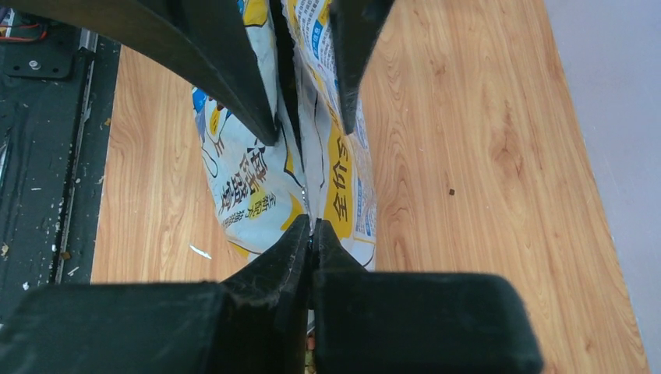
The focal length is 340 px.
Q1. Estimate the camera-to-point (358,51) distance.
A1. Roughly 0.104 m

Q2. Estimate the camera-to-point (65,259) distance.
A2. Roughly 0.375 m

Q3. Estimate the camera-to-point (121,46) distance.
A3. Roughly 0.449 m

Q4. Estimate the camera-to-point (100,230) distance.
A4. Roughly 0.373 m

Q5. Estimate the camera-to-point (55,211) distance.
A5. Roughly 0.370 m

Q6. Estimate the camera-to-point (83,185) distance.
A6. Roughly 0.400 m

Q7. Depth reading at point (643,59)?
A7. Roughly 0.465 m

